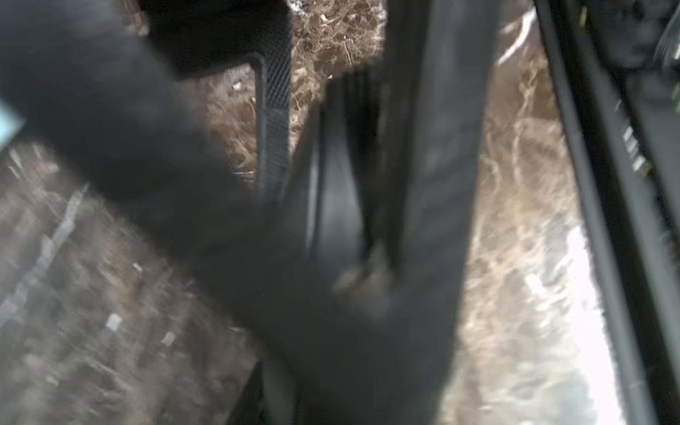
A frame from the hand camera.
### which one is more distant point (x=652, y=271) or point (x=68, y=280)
Point (x=68, y=280)

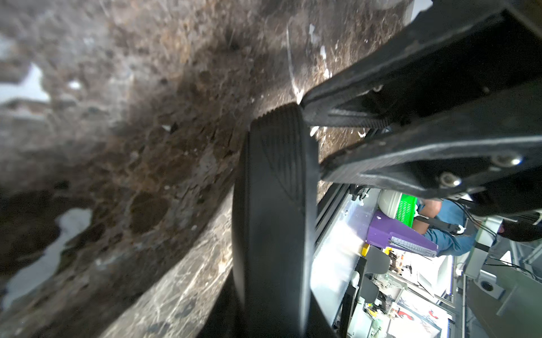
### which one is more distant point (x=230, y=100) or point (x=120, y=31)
Point (x=230, y=100)

